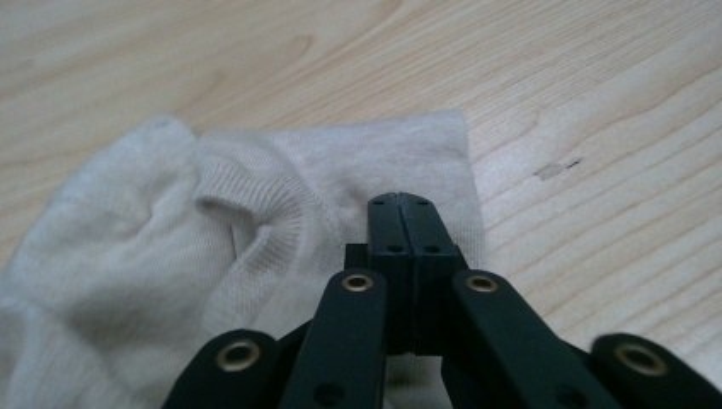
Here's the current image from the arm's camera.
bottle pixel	Not in view
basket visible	No
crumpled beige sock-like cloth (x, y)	x=169, y=247
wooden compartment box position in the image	Not in this picture
